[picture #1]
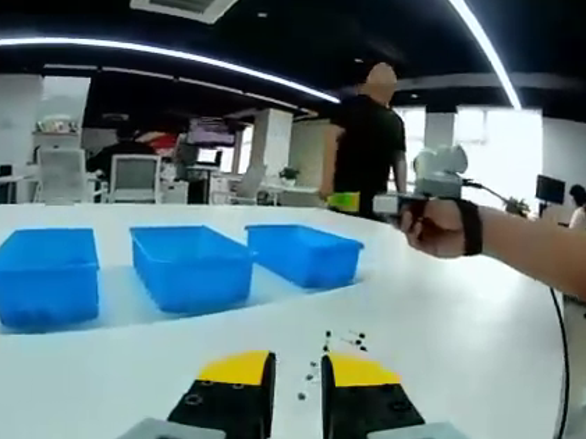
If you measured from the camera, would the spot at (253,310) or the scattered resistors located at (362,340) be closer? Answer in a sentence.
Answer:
Of the spot at (253,310) and the scattered resistors located at (362,340), the one in front from the camera's view is the scattered resistors located at (362,340).
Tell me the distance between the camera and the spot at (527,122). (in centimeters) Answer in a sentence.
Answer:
The distance between the camera and the spot at (527,122) comes out to 324.6 cm.
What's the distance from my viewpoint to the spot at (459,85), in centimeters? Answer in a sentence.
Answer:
Judging by eye, the spot at (459,85) is 338.8 cm from the camera.
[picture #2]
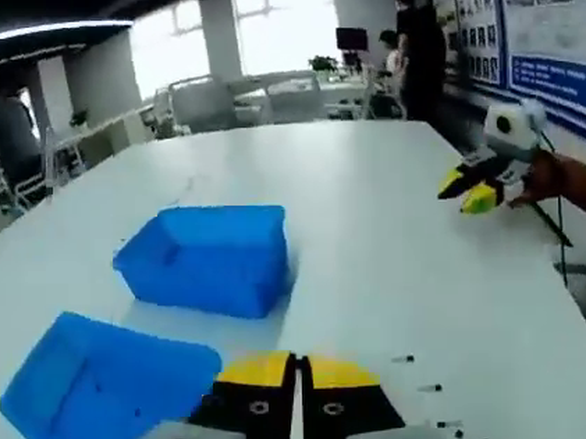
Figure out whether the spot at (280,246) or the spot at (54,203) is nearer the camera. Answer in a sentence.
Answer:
In this photo, of the spot at (54,203) and the spot at (280,246), the one closer to the camera is the spot at (280,246).
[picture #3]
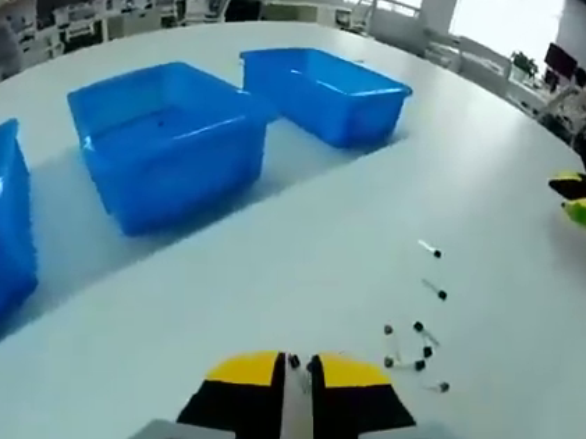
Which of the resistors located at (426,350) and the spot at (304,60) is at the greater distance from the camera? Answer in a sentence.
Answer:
Of the pair the resistors located at (426,350) and the spot at (304,60), the one farther out is the spot at (304,60).
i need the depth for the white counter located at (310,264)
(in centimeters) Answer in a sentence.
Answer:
From the lens, the white counter located at (310,264) is about 16.5 cm away.
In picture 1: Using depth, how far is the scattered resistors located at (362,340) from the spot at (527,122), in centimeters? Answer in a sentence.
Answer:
The spot at (527,122) lies at a distance from the scattered resistors located at (362,340) of about 491.8 cm.
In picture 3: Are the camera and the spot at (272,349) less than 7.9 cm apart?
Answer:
Nope.
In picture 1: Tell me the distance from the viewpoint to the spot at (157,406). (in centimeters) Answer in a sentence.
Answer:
The camera sees the spot at (157,406) at a depth of 14.0 cm.
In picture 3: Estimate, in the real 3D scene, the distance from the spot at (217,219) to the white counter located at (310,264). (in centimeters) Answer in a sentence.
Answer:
The vector from the spot at (217,219) to the white counter located at (310,264) has a length of 6.5 cm.
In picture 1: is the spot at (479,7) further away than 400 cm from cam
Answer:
Nope.
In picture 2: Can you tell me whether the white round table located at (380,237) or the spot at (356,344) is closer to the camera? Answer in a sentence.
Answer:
Comparing the white round table located at (380,237) and the spot at (356,344), the smaller distance from the camera belongs to the spot at (356,344).
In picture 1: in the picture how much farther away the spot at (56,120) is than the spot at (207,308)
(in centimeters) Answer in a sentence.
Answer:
From the camera, the spot at (56,120) is more distant than the spot at (207,308) by 238.4 cm.
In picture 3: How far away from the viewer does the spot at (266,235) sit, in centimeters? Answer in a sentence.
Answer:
From the lens, the spot at (266,235) is about 17.7 cm away.
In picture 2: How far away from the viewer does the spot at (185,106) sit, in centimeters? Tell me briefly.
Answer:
The camera depth at the spot at (185,106) is 189.1 cm.
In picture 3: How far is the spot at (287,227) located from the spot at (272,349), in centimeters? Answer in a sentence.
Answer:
The distance from the spot at (287,227) to the spot at (272,349) is 8.0 cm.
